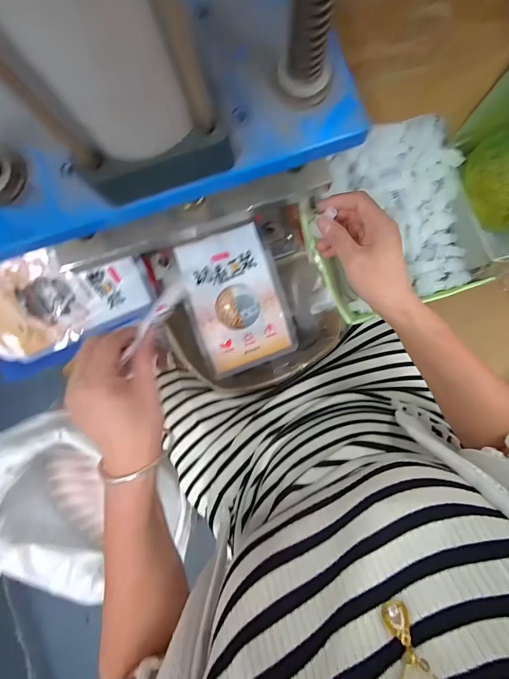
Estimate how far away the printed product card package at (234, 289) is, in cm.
37.4
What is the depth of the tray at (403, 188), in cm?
37.0
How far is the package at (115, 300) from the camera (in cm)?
38.8
